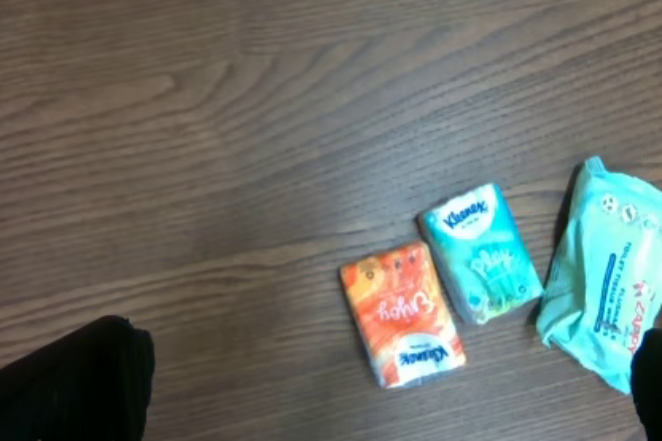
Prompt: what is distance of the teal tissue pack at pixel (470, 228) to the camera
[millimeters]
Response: 303 mm

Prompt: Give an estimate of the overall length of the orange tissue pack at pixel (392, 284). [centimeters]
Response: 7 cm

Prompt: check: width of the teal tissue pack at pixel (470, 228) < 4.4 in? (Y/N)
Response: Y

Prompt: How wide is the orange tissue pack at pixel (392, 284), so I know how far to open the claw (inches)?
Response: 2 in

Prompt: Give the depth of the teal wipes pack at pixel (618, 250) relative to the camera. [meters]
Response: 0.32 m

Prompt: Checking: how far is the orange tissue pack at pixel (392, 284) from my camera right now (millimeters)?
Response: 293 mm

